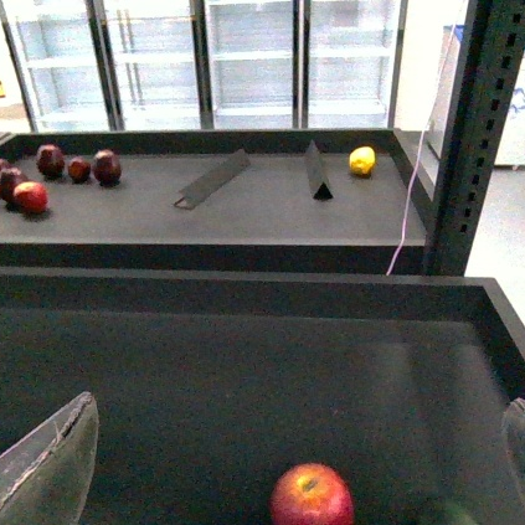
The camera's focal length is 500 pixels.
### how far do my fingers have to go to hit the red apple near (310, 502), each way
39 mm to the right / 321 mm down / 230 mm forward

